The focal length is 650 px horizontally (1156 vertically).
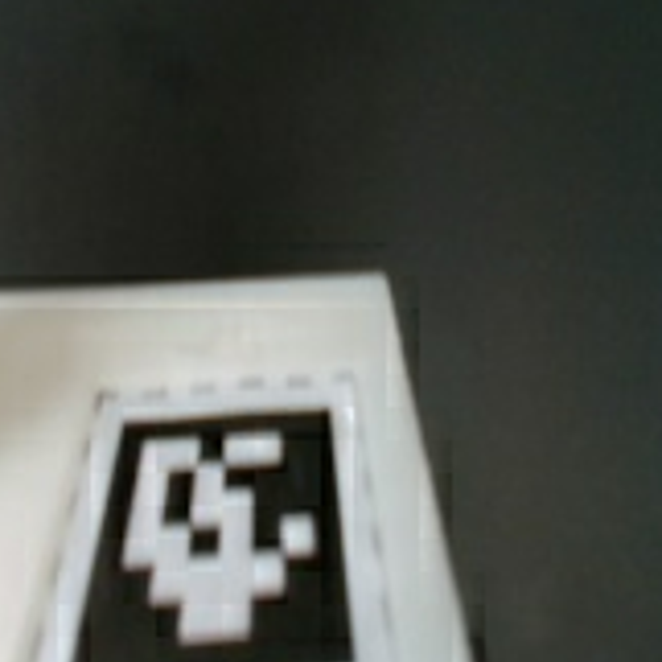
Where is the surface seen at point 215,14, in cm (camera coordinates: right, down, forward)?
(-2.2, -3.4, 12.3)

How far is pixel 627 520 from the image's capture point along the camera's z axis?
15.1cm

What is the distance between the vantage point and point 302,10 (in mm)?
123

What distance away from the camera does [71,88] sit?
12.6cm

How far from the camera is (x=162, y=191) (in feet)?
0.430

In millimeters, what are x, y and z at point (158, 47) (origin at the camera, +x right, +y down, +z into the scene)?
(-33, -31, 124)

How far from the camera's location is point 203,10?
122 millimetres

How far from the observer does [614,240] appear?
0.442 ft

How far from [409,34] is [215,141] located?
1.55 inches

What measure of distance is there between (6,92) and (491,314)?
10.2cm

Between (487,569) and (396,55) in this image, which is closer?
(396,55)

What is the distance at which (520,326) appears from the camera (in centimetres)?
13.9

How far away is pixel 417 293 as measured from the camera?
137 millimetres

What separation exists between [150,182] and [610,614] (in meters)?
0.120

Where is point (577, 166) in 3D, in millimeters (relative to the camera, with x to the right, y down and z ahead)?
(48, -18, 131)

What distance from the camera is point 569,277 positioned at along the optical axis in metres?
0.137

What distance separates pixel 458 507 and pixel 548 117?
0.052 meters
